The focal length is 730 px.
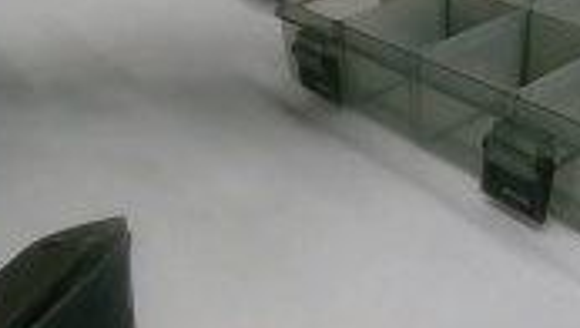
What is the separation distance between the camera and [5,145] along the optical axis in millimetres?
348

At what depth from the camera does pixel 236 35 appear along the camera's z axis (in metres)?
0.426

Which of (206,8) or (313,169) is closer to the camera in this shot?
(313,169)

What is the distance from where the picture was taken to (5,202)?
307mm

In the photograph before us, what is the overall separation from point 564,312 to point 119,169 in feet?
0.630

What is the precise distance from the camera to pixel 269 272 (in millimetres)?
246

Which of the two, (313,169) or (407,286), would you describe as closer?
(407,286)

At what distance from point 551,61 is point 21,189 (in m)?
0.229

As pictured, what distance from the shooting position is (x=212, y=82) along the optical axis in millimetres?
377

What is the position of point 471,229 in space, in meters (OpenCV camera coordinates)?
(0.064, 0.023, 0.252)

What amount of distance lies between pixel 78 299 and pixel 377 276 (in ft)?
0.550

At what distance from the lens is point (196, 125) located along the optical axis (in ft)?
1.118

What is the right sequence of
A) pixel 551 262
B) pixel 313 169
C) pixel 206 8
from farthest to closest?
pixel 206 8
pixel 313 169
pixel 551 262

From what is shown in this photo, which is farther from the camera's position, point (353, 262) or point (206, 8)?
point (206, 8)

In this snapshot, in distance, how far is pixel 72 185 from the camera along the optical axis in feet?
1.022

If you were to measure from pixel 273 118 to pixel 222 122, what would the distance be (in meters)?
0.024

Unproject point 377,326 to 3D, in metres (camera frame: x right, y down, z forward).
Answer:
(0.027, 0.050, 0.218)

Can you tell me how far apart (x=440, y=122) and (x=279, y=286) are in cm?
9.3

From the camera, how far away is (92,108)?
37.0 centimetres

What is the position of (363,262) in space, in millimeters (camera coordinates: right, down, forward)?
(25, 34, 243)

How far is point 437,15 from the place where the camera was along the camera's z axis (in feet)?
1.122

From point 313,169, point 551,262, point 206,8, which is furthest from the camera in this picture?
point 206,8

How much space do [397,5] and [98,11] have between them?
0.231 meters
